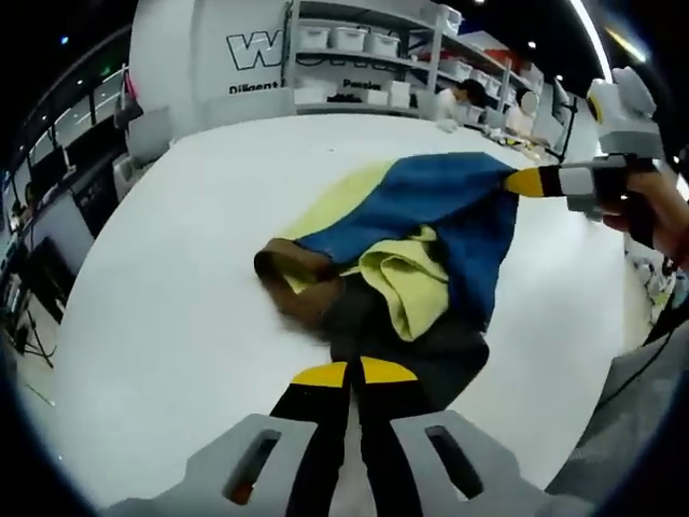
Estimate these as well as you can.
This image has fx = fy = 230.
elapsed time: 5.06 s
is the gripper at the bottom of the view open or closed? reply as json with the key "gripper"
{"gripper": "closed"}
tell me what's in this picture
a crumpled multicoloured cloth lies on a big white table, with one gripper in the foreground and another held by a person at the right pinching the cloth, and shelves of bins in the background.
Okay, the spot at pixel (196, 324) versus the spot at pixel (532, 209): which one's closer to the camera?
The spot at pixel (196, 324) is closer to the camera.
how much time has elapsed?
5.06 s have elapsed.
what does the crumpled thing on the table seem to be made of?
it looks like it's made of soft fabric.
